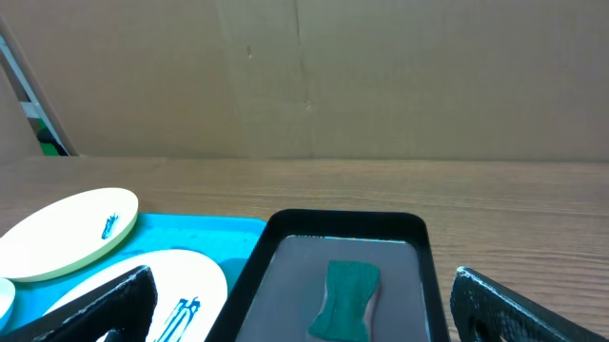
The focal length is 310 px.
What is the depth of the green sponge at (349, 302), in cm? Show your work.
Physical size ~ 4.6 cm
Endpoints: (324, 298), (374, 306)
Apparent size = sqrt((374 - 324)**2 + (306 - 298)**2) = 51 px
Depth = focal length * physical size / apparent size = 310 * 4.6 / 51 = 28.0 cm
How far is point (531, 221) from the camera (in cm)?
39.2
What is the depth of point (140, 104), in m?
0.729
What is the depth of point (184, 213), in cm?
50.5
